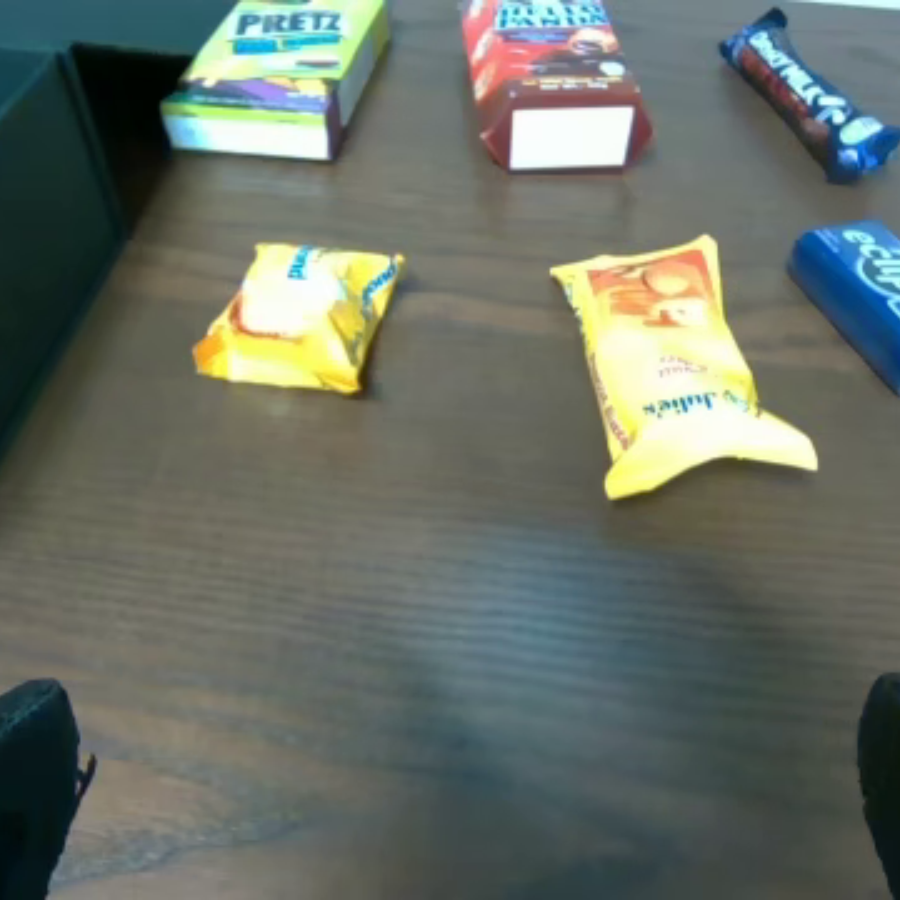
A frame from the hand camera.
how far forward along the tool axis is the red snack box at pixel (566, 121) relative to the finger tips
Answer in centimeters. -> The red snack box at pixel (566, 121) is 32.0 centimetres ahead.
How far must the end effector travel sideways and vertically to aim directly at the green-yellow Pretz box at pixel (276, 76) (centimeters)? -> That's 8.7 centimetres to the left and 7.2 centimetres up.
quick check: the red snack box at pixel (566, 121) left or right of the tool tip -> Confirmed: right.
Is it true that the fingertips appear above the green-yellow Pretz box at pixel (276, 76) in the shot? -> Nope.
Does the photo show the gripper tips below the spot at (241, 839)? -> Nope.
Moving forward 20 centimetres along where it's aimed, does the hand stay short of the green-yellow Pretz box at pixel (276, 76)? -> Yep
